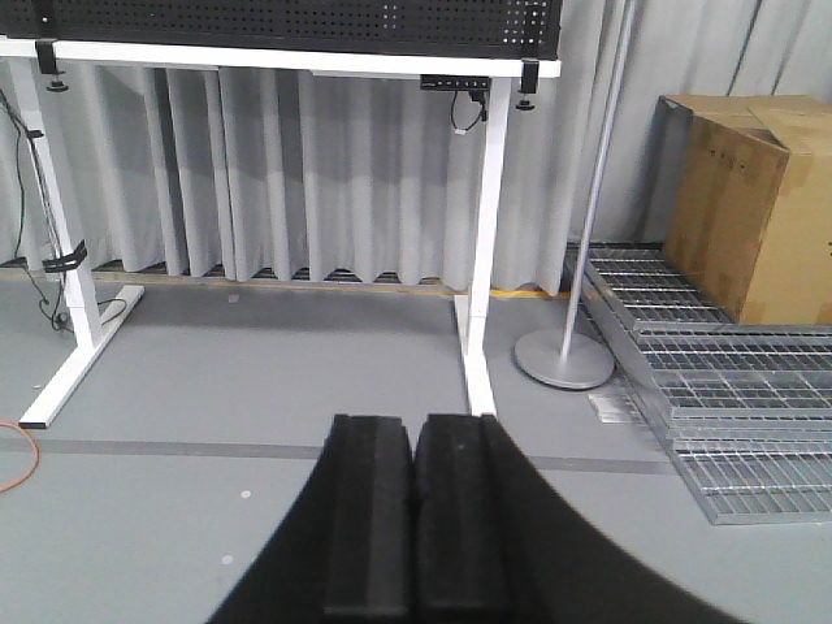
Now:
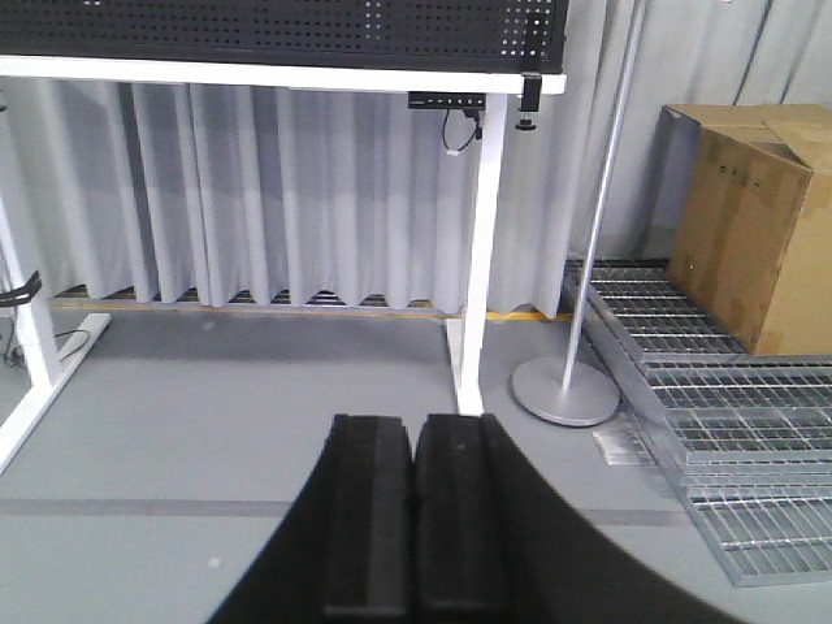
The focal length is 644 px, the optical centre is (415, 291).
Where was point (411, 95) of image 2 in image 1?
[423, 78]
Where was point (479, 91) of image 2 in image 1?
[483, 75]
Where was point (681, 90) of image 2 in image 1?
[677, 81]
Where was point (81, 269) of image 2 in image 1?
[117, 245]
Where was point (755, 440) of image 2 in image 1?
[736, 398]
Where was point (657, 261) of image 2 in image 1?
[655, 244]
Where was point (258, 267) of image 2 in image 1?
[279, 245]
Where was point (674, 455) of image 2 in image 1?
[661, 413]
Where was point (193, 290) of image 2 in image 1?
[219, 266]
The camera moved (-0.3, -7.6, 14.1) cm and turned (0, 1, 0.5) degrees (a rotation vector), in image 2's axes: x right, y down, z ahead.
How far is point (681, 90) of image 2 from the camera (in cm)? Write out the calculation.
Same point in image 1: (677, 81)
Lens distortion: small
Corrected for the turn = (677, 81) rotated by (0, -1, -0.5) degrees = (662, 80)
Disparity in x = 662 - 681 = -19 px
Pixels from centre = 662 - 415 = 247 px
Depth = (focal length * move right - pixels from centre * move ahead) / disparity = (644 * (-0.3) - 247 * 14.1) / (-19) = (-193.2 - 3482.7) / (-19) = -3675.9 / (-19) = 193.5 cm
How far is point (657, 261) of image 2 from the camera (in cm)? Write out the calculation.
Same point in image 1: (655, 244)
Lens distortion: small
Corrected for the turn = (655, 244) rotated by (0, -1, -0.5) degrees = (642, 242)
Disparity in y = 242 - 261 = -19 px
Pixels from centre = 242 - 291 = -49 px
Depth = (focal length * move down - pixels from centre * move ahead) / disparity = (644 * (-7.6) - (-49) * 14.1) / (-19) = (-4894.4 - (-690.9)) / (-19) = -4203.5 / (-19) = 221.2 cm
